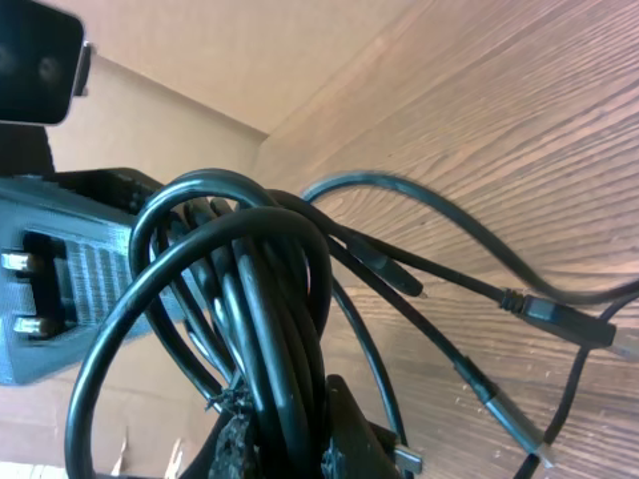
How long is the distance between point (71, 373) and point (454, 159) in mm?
764

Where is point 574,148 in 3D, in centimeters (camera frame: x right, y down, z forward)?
(17.0, -6.1, 29.1)

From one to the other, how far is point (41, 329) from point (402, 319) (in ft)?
1.015

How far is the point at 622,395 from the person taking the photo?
225mm

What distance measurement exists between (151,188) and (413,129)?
35.9 cm

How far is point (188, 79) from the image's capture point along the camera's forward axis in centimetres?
84.0

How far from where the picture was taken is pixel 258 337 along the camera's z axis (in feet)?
0.250

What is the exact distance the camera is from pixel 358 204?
0.524m

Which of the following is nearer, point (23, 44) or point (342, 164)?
point (23, 44)

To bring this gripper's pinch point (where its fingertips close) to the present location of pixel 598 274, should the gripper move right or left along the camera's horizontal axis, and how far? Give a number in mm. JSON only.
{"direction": "right", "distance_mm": 165}

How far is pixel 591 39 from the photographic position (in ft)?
0.998

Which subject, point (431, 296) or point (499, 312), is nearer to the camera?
point (499, 312)

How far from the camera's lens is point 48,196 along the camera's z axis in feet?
0.407

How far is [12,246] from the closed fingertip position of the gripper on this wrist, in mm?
99

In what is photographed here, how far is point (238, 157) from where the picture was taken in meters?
1.021

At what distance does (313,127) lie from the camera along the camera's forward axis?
74.5 centimetres

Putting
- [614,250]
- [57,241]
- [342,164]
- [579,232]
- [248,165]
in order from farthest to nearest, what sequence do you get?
1. [248,165]
2. [342,164]
3. [579,232]
4. [614,250]
5. [57,241]

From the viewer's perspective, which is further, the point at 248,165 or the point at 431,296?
the point at 248,165

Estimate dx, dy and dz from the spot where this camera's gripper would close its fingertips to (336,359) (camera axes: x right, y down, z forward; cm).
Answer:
(2.1, 9.5, 37.1)

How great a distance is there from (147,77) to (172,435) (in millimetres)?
761

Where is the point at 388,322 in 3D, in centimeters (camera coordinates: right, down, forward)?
(6.4, 7.8, 40.9)

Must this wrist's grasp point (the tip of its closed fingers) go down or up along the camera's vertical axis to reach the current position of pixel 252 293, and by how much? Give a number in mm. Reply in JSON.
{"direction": "up", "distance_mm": 25}

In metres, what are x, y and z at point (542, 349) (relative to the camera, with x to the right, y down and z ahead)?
(0.138, 0.068, 0.270)

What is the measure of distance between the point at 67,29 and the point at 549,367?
0.296 metres

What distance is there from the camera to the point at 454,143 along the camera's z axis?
0.401 metres

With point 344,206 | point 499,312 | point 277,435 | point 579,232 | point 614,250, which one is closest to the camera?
point 277,435

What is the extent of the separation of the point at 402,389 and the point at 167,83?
77.8cm
